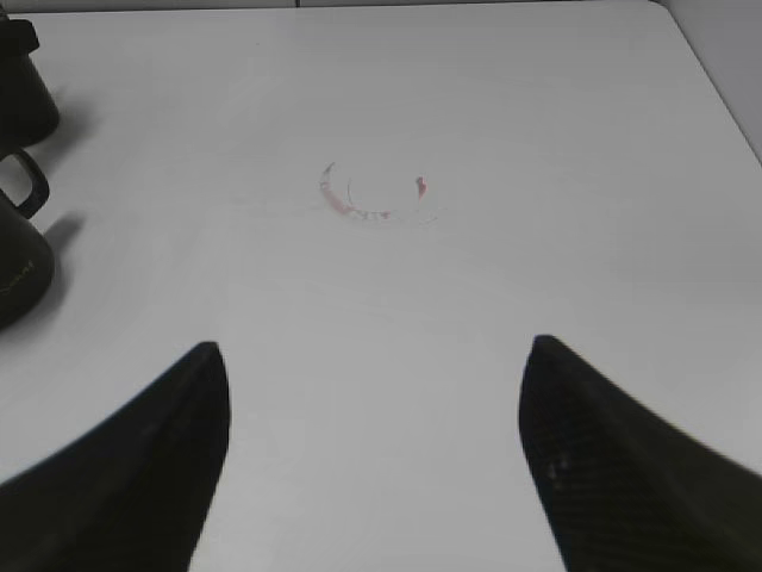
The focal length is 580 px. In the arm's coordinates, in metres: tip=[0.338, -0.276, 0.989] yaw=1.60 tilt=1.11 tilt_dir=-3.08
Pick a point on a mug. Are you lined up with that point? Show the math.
Mug: pixel (27, 262)
Spot straight below the gripper: below the picture
Error right in the picture: about -0.230 m
Error up in the picture: about 0.185 m
Picture right, in the arm's axes = (cos(yaw), sin(yaw)) = (cos(1.60), sin(1.60)) = (-0.029, 1.000)
Picture up, in the arm's axes = (-sin(yaw), cos(yaw)) = (-1.000, -0.029)
Move = error right * picture right + error up * picture up = -0.230 * (-0.029, 1.000) + 0.185 * (-1.000, -0.029) = (-0.178, -0.235) m
Goal = tip + move = (0.338, -0.276) + (-0.178, -0.235) = (0.160, -0.511) m
Length of the move = sqrt((-0.178)^2 + (-0.235)^2) = 0.295 m
Lined up (within 0.02 m)? 0.295 >= 0.02, so no
